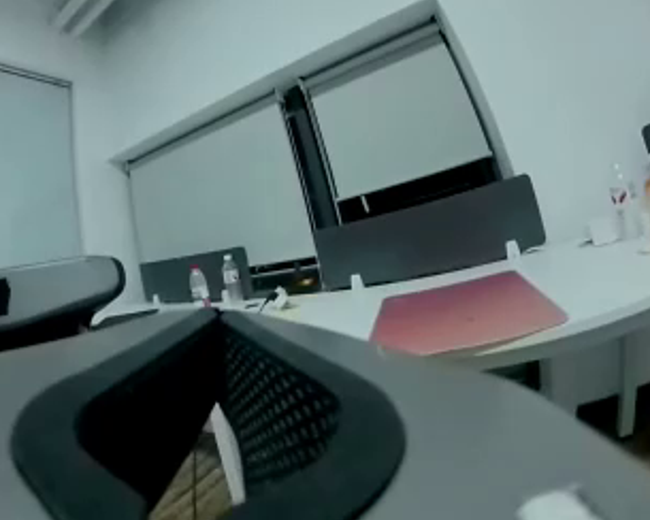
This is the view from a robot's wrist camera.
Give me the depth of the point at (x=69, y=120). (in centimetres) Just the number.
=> 145.8
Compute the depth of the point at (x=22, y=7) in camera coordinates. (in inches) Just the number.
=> 39.4
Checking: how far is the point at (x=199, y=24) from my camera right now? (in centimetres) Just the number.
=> 135.0
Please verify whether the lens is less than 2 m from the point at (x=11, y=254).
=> Yes.
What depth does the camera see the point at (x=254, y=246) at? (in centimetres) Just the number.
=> 162.0
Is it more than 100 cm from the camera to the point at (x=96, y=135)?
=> Yes.
